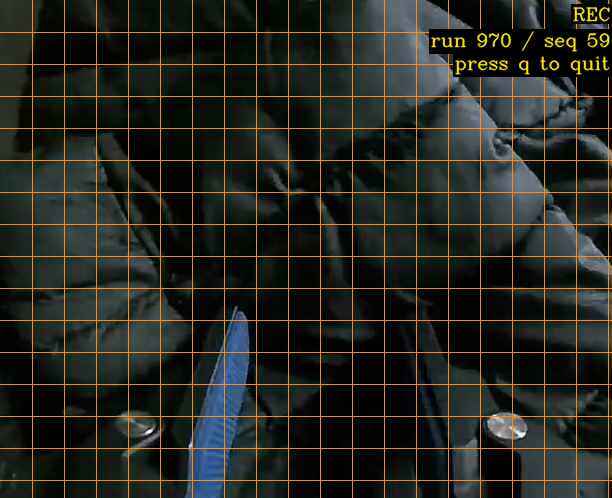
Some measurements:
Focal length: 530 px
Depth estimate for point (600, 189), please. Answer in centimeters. 12.6 centimetres
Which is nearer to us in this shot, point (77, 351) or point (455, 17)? point (77, 351)
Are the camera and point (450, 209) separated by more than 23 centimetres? nope
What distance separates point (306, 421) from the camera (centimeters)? 12.3 centimetres
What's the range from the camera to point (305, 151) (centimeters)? 12.2 centimetres
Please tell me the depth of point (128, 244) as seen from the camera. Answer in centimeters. 12.5 centimetres
